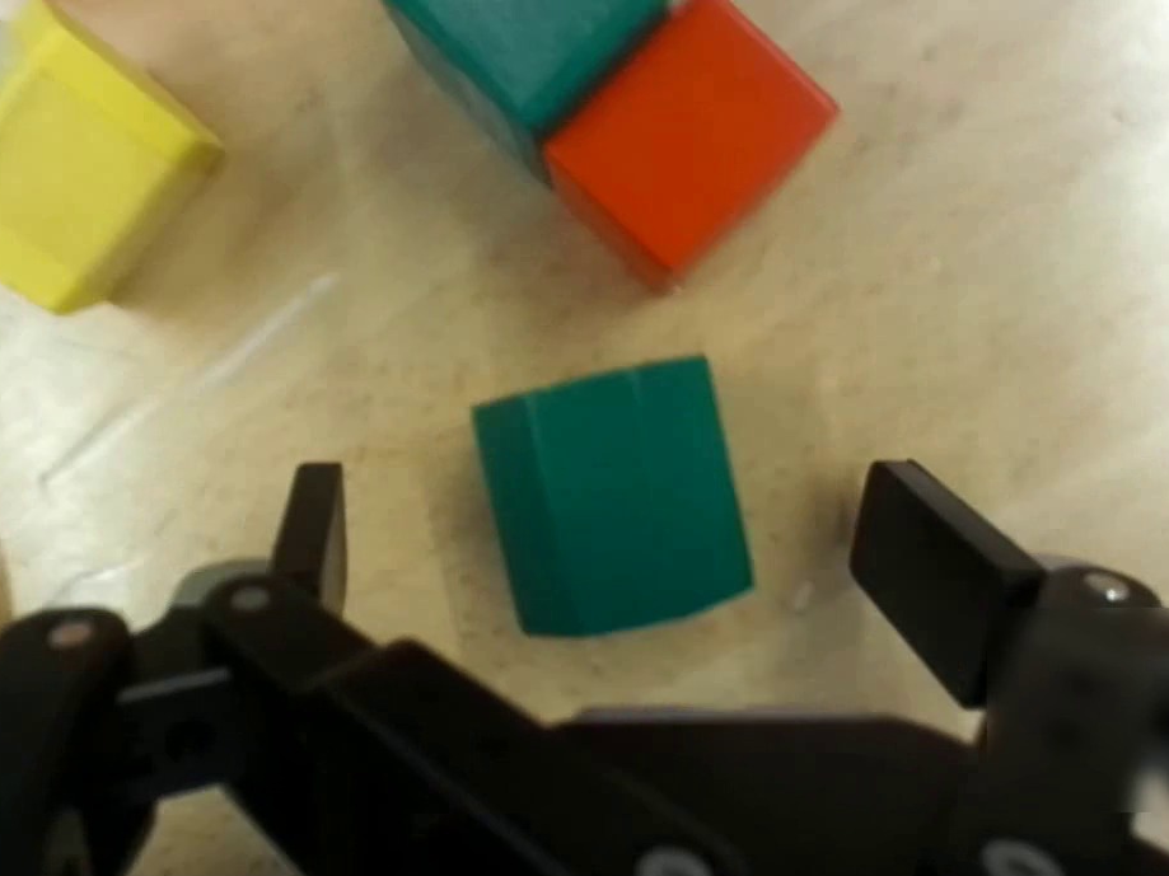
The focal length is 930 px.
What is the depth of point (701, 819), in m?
0.078
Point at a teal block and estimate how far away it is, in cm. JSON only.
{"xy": [532, 57], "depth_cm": 12.6}
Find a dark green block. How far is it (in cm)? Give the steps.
Pixel: (620, 495)
Opposite edges: (586, 376), (640, 626)
Span in the image = √((640 − 586)² + (626 − 376)²) = 256 px
Real span ≈ 4.1 cm
Distance = focal length × real span / span in the image = 930 × 4.1 / 256 = 14.9 cm
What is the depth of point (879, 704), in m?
0.171
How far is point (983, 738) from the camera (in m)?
0.083
